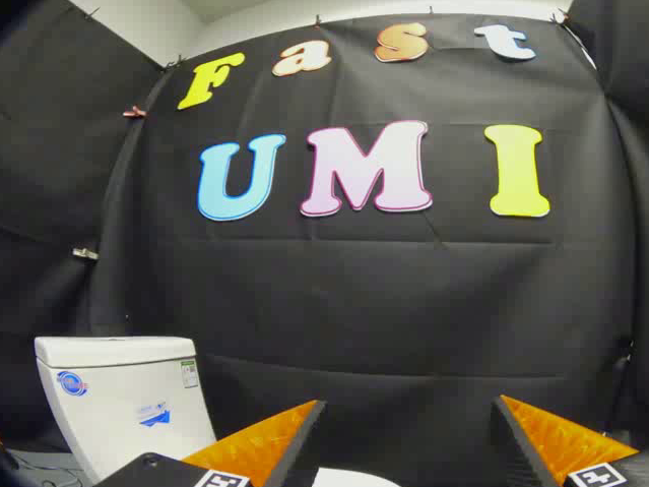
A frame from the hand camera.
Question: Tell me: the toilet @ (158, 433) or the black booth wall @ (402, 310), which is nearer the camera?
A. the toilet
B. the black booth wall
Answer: A. the toilet

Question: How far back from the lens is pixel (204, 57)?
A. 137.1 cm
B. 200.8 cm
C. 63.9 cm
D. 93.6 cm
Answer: A. 137.1 cm

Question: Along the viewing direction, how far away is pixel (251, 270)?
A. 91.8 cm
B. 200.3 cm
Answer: A. 91.8 cm

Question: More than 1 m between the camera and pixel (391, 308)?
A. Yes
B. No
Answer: B. No

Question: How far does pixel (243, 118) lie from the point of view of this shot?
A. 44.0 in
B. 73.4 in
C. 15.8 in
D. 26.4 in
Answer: A. 44.0 in

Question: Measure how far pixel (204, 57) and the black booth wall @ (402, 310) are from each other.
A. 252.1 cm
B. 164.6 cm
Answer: B. 164.6 cm

